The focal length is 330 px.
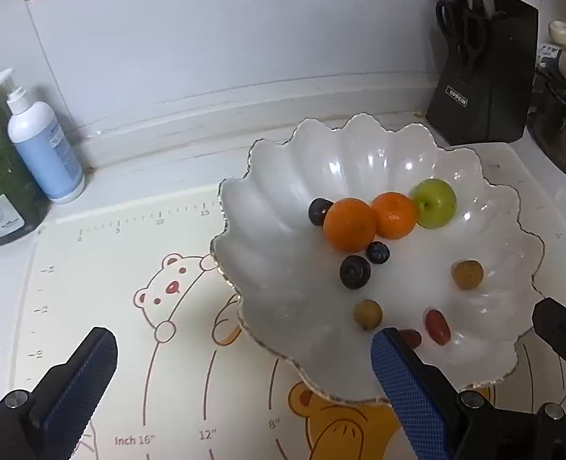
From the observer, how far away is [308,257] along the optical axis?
0.29 metres

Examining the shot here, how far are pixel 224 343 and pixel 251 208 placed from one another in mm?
117

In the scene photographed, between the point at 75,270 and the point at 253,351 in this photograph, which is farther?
the point at 75,270

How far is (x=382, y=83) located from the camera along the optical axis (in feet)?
1.42

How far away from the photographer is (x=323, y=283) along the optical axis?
279 mm

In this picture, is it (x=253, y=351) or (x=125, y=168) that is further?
(x=125, y=168)

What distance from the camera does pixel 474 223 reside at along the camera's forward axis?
293 millimetres

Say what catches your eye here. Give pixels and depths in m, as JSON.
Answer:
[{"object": "white scalloped bowl", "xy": [354, 153], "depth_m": 0.334}, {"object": "green apple", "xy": [435, 203], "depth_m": 0.288}, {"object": "pump bottle", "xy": [43, 141], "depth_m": 0.280}]

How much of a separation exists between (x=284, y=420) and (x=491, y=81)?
0.43m

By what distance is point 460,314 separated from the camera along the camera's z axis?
25.3 cm

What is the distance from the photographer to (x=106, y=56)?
302 millimetres

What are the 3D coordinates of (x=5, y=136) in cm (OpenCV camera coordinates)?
(-29.9, -10.8, 25.7)

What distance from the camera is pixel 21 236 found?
0.32 m

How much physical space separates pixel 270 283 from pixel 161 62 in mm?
280

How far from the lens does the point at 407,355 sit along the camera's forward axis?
0.306 ft

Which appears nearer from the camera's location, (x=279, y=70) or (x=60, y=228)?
(x=60, y=228)

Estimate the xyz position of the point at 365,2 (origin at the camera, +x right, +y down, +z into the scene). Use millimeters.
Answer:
(112, -284, 336)

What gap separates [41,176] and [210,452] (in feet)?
1.12
